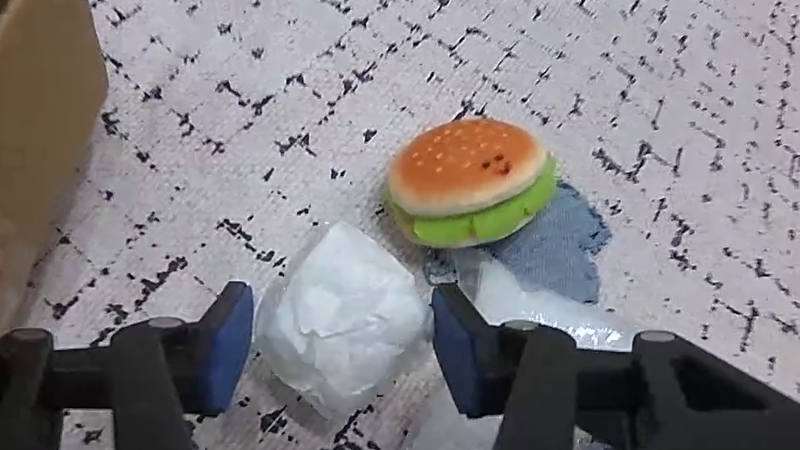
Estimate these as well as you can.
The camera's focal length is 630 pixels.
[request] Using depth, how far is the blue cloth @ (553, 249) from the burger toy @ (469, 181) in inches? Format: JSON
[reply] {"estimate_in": 2}
